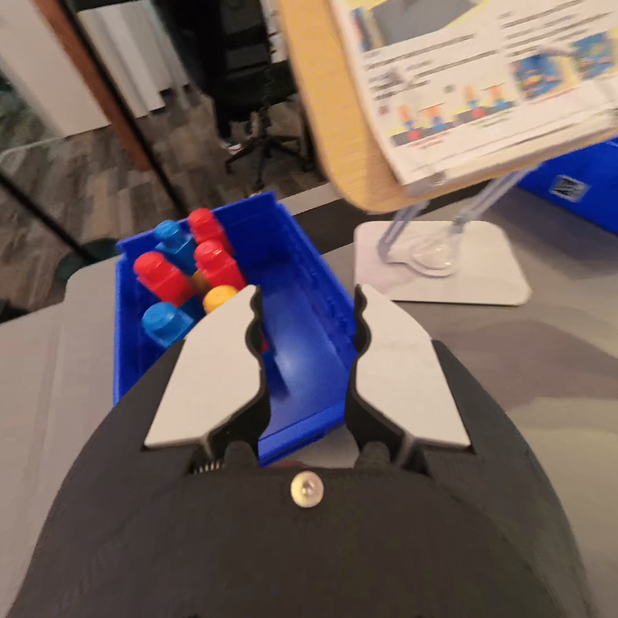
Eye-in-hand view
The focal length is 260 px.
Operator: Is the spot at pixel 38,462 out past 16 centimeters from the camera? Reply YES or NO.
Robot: YES
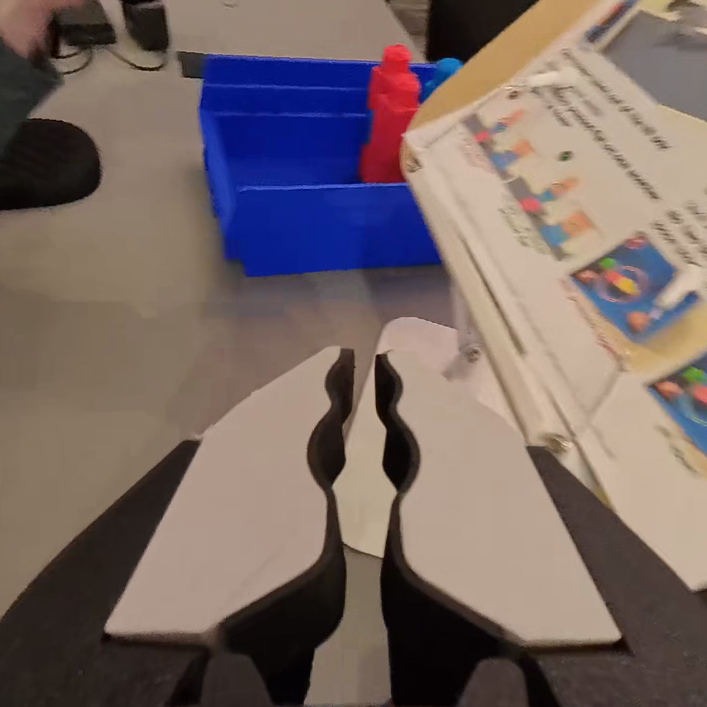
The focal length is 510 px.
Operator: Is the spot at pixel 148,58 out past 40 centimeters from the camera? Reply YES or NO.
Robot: YES
